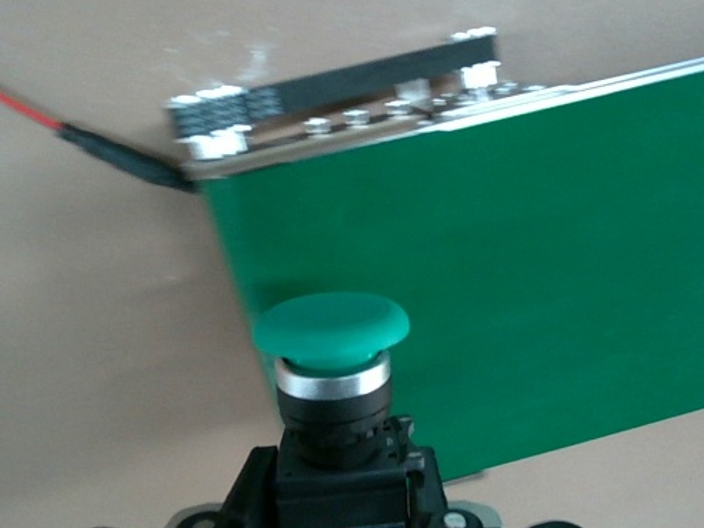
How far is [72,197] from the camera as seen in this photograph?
0.827 ft

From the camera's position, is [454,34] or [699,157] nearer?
[699,157]

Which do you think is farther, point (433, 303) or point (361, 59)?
point (361, 59)

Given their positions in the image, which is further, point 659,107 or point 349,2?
point 349,2

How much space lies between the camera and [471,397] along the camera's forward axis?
225 millimetres

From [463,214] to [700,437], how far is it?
26.1 cm

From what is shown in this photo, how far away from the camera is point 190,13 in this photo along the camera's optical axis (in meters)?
0.231

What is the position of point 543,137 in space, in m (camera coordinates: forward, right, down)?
(0.192, 0.067, -0.044)

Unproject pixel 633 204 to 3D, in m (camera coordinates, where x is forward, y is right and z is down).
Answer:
(0.203, 0.106, -0.022)

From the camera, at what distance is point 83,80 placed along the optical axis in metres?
0.236

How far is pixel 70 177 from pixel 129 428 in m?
0.133

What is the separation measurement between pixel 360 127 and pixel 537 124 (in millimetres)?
62

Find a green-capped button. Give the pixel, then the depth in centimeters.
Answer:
[332, 393], 13.1 centimeters

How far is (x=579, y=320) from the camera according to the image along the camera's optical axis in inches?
8.55

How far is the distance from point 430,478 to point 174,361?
183mm

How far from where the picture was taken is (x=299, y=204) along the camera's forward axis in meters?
0.193

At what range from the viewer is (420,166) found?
7.55 inches

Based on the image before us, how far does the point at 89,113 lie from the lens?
0.241 m
